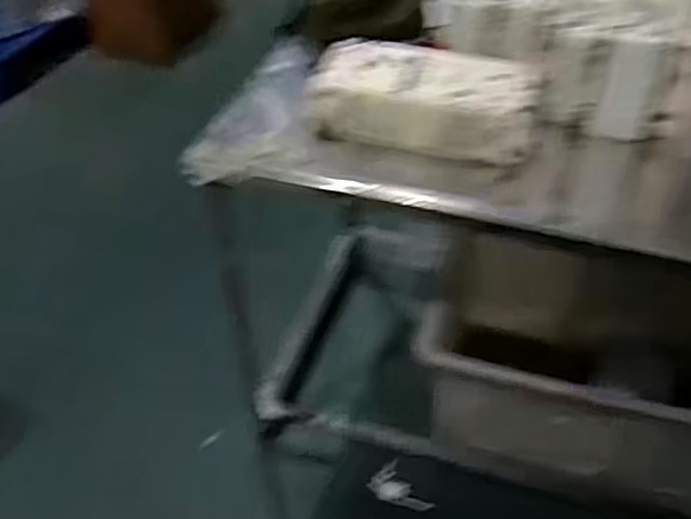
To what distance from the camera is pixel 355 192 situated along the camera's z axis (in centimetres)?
110.9

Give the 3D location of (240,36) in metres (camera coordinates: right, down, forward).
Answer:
(-0.419, -0.888, 2.753)

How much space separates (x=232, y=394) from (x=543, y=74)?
102.6 centimetres

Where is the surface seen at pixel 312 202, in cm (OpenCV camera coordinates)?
(-8.4, -14.5, 177.6)

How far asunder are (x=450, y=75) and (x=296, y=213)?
789 millimetres

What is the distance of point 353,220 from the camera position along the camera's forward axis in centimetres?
194.8

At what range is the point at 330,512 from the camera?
161.5cm

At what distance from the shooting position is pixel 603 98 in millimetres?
1007

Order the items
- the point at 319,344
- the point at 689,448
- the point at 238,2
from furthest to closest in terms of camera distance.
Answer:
the point at 238,2, the point at 319,344, the point at 689,448

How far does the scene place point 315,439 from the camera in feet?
5.18

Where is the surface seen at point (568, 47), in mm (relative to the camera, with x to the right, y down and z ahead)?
(319, -303, 988)

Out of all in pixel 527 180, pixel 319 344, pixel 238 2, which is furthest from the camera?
pixel 238 2

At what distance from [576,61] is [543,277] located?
0.76 meters

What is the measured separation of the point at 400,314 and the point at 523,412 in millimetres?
430

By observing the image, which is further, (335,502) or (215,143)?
(335,502)

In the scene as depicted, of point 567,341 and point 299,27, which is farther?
point 567,341

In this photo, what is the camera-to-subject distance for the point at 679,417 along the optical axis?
58.04 inches

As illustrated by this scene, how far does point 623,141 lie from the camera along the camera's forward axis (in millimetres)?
1040

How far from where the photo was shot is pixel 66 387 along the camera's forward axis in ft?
5.50

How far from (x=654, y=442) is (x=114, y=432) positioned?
1.24 metres

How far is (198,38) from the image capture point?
2.74m

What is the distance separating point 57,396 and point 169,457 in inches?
12.30

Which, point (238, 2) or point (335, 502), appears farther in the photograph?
point (238, 2)
